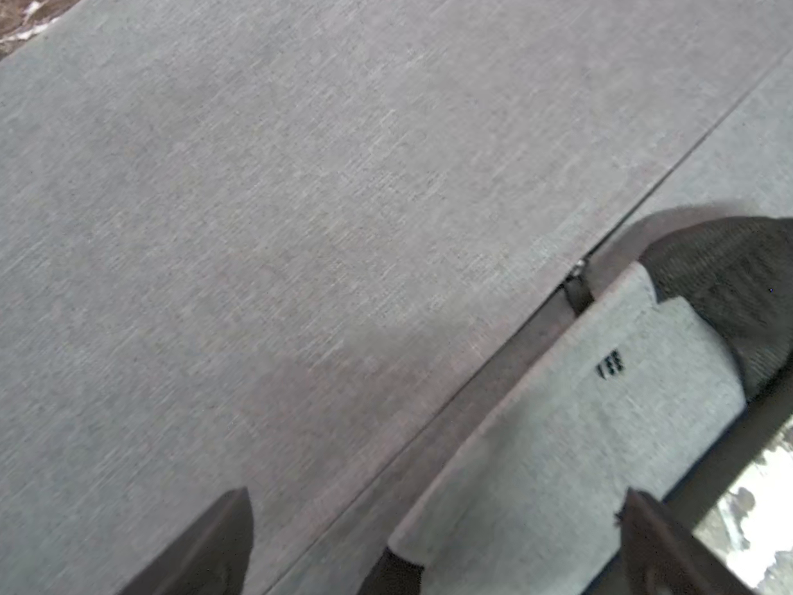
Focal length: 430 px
Question: If the image were mistakenly rotated 180 degrees, which side of centre would the grey fabric bag seen at column 205, row 264 land on, left or right?
Answer: Right

Question: If the grey fabric bag seen at column 205, row 264 were slid sideways to the nearer side edge of the photo, which edge would it reach, left or right?
Answer: Left

